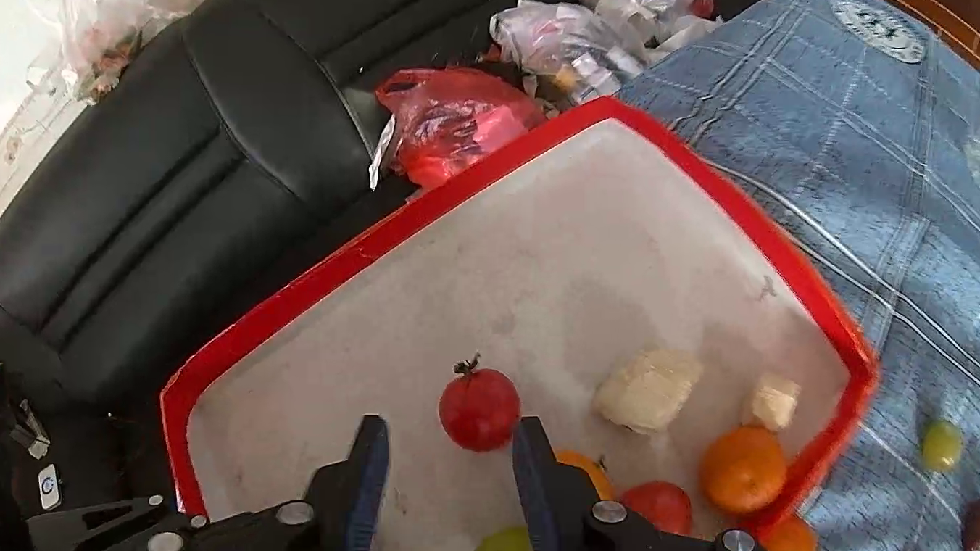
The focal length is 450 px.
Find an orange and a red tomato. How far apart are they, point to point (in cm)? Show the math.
Orange: at (743, 465), depth: about 12.8 cm
Red tomato: at (480, 402), depth: about 16.5 cm
Offset in the image plane: about 9.7 cm
Depth offset = 16.5 - 12.8 = 3.7 cm
Straight-line distance = sqrt(offset in the image plane^2 + depth offset^2) = sqrt(9.7^2 + 3.7^2) = 10.4 cm
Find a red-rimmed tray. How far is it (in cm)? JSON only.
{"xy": [589, 245], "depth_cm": 20.8}
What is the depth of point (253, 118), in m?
0.688
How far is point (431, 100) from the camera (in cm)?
59.1
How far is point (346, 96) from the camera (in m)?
0.734
